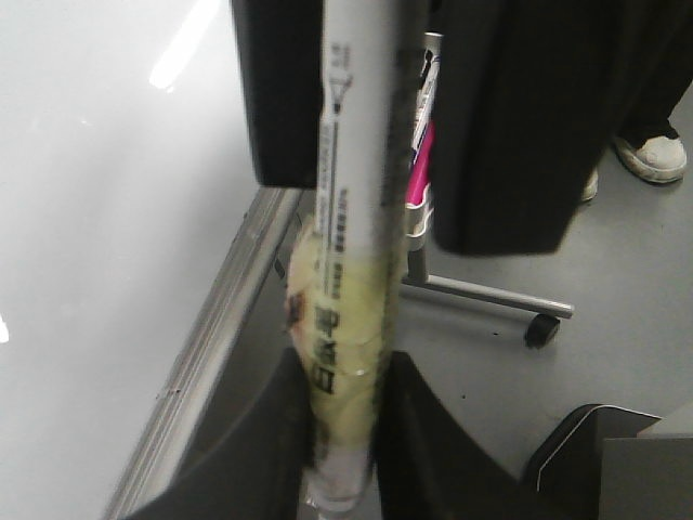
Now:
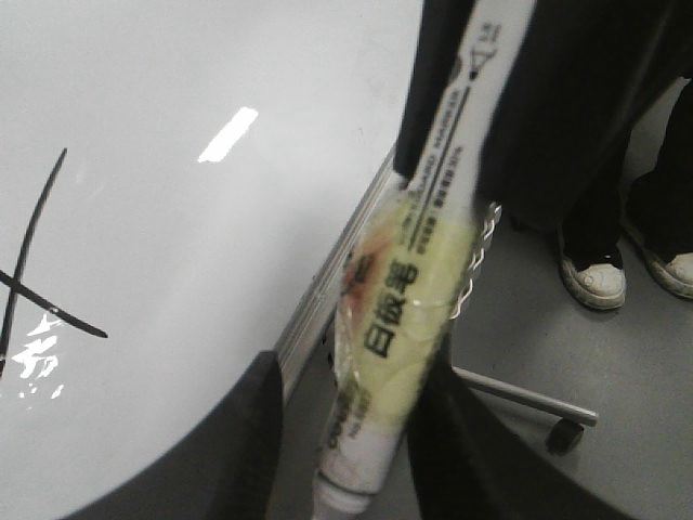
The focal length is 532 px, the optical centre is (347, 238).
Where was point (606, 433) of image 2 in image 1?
[582, 323]
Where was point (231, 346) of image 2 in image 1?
[148, 310]
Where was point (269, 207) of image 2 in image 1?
[177, 137]
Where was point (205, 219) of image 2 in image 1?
[91, 160]
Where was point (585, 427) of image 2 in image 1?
[561, 319]
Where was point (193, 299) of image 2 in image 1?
[90, 261]
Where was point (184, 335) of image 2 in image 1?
[84, 305]
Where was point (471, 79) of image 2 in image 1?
moved
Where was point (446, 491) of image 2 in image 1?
on the gripper
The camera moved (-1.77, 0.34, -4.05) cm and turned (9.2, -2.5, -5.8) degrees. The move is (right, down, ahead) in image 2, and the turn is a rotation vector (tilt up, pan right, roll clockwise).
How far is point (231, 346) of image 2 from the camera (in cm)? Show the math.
Match in image 1: (148, 310)
Lens distortion: small
Corrected for the turn = (148, 310) rotated by (-9.2, 2.5, 5.8) degrees = (157, 378)
Disparity in x = 157 - 231 = -74 px
Pixels from centre = 157 - 347 = -190 px
Depth = (focal length × move right - pixels from centre × move ahead) / disparity = (532 × (-1.77) - (-190) × (-4.05)) / (-74) = (-941.64 - 769.5) / (-74) = -1711.14 / (-74) = 23.1 cm
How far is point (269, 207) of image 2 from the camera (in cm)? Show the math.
Match in image 1: (177, 137)
Lens distortion: small
Corrected for the turn = (177, 137) rotated by (-9.2, 2.5, 5.8) degrees = (212, 209)
Disparity in x = 212 - 269 = -57 px
Pixels from centre = 212 - 347 = -135 px
Depth = (focal length × move right - pixels from centre × move ahead) / disparity = (532 × (-1.77) - (-135) × (-4.05)) / (-57) = (-941.64 - 546.75) / (-57) = -1488.39 / (-57) = 26.1 cm
